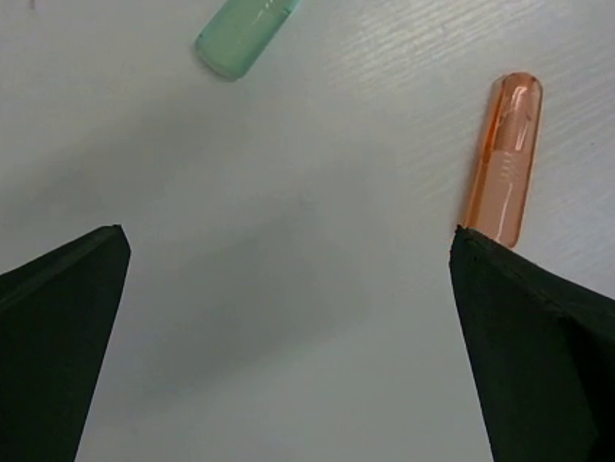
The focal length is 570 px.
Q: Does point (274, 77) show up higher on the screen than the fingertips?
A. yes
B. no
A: A
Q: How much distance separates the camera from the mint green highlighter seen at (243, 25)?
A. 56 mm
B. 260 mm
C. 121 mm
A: B
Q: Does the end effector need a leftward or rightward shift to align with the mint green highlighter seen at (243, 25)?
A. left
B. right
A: A
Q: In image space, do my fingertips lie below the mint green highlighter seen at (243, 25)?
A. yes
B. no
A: A
